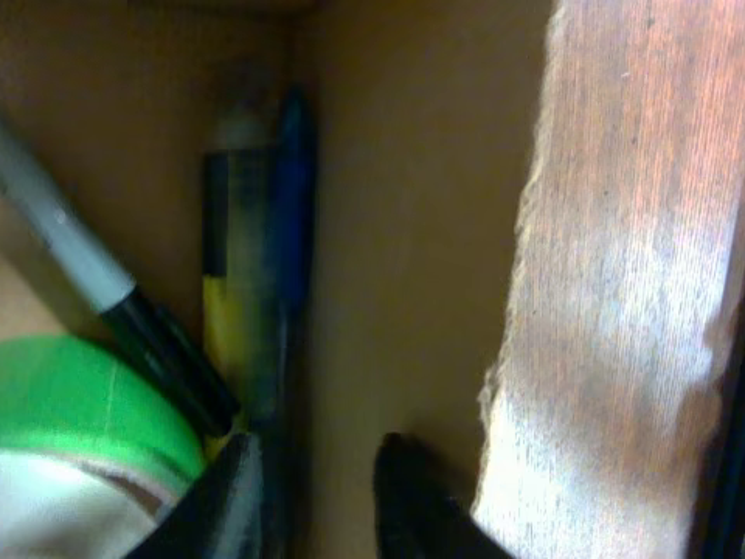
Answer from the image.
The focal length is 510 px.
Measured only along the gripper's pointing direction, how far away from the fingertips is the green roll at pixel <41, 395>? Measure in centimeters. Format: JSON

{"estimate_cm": 2.0}

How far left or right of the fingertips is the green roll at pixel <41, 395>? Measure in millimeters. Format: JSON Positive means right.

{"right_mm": -64}

